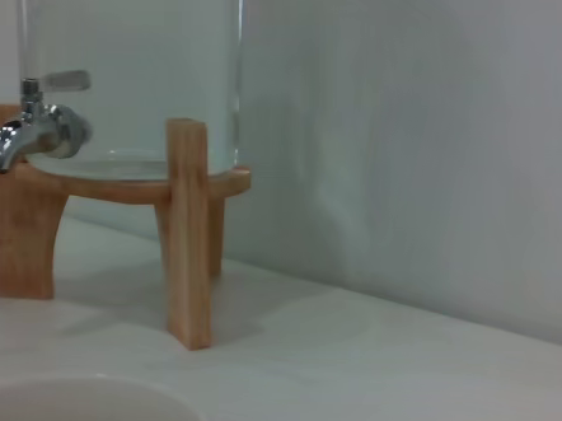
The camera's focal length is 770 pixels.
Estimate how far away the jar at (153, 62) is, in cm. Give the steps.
Actual size ≈ 14.1 cm
Edges: (20, 62), (238, 62)
Apparent size = 238 - 20 = 218 px
Depth = focal length × actual size / apparent size = 770 × 14.1 / 218 = 49.8 cm
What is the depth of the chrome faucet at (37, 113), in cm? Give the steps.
Actual size ≈ 4.5 cm
Edges: (32, 78), (44, 152)
Apparent size = √((44 - 32)² + (152 - 78)²) = 75 px
Depth = focal length × actual size / apparent size = 770 × 4.5 / 75 = 46.2 cm
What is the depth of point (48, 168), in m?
0.51
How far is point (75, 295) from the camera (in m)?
0.60
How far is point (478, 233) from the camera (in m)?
0.55
